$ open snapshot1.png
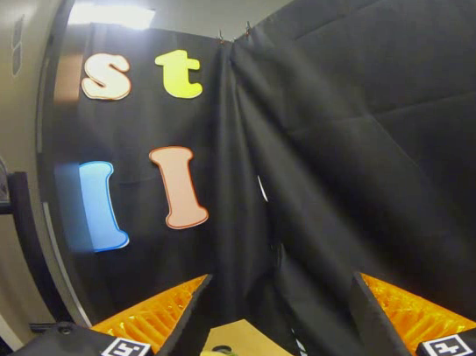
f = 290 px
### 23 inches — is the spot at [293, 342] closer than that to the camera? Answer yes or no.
No.

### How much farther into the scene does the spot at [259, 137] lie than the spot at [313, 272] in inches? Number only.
6.4

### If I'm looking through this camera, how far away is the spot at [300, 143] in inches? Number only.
35.3

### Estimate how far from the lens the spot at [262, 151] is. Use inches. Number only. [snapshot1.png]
41.1

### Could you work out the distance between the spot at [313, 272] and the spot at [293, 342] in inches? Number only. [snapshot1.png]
16.7

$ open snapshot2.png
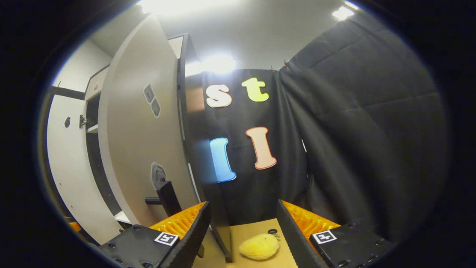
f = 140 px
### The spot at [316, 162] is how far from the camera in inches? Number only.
30.8

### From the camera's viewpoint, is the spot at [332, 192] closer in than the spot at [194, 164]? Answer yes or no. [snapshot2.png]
No.

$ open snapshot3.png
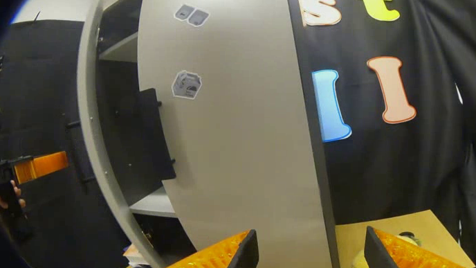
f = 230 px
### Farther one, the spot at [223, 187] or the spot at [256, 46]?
spot at [223, 187]

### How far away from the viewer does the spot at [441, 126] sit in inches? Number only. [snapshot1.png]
20.4

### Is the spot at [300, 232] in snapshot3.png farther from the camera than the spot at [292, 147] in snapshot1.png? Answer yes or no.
No.

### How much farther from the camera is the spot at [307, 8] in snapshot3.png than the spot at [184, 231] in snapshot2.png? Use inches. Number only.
29.7

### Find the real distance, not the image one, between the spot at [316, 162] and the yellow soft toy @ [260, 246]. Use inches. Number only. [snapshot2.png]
26.6

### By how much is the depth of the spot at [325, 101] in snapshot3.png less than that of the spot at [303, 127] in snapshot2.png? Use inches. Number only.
5.4

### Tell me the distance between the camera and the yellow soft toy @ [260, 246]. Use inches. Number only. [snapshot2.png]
15.2

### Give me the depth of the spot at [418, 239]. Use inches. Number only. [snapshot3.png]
18.2

